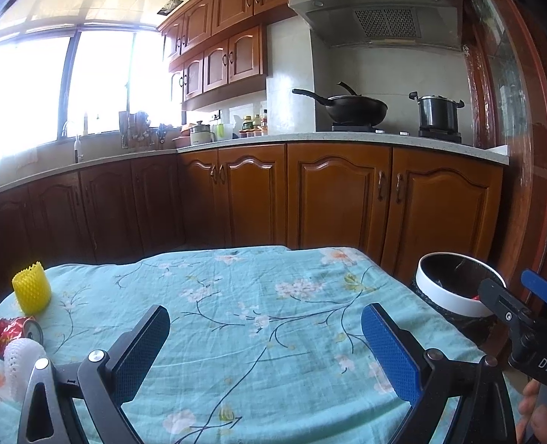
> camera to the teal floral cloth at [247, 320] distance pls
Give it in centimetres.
28.5 cm
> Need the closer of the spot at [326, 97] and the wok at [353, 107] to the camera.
The wok at [353, 107]
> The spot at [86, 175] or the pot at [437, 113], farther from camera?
The spot at [86, 175]
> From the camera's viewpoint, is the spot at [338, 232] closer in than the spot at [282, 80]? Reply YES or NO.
YES
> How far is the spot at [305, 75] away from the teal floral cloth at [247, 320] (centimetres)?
128.4 cm
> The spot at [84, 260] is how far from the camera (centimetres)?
103.4 cm
